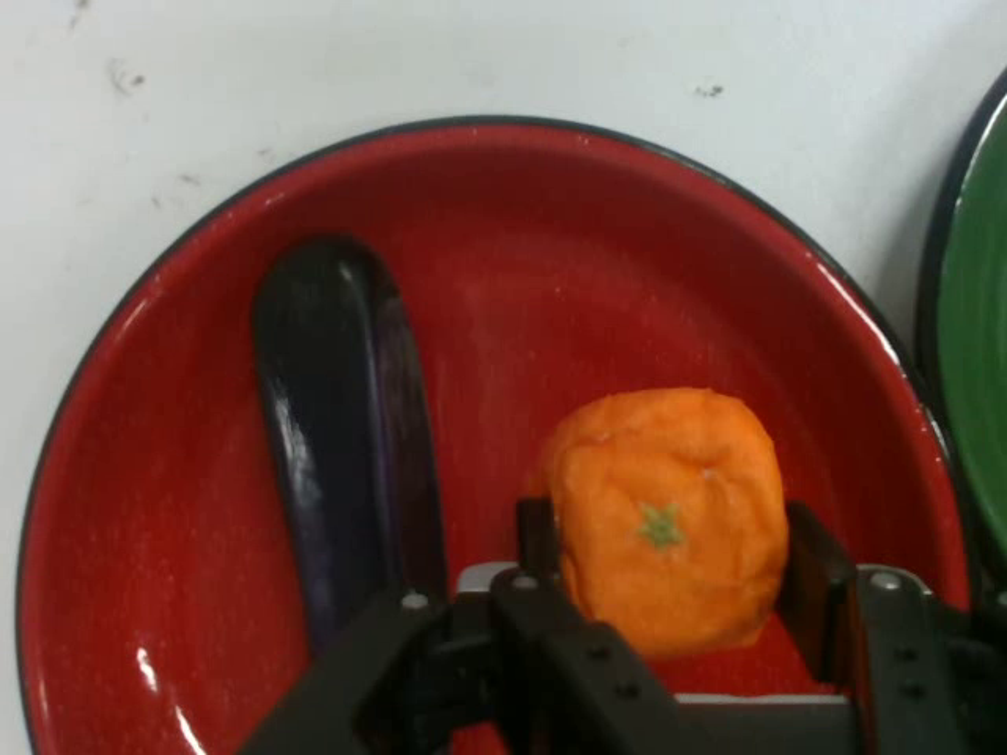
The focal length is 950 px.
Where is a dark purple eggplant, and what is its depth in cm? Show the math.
Location: (339, 447)
Endpoints: (274, 455), (430, 424)
Apparent size = √((430 - 274)² + (455 - 424)²) = 159 px
True size ≈ 4.1 cm
Distance = focal length × true size / apparent size = 950 × 4.1 / 159 = 24.5 cm
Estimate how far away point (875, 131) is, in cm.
26.4
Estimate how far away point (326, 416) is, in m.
0.23
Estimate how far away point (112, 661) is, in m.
0.25
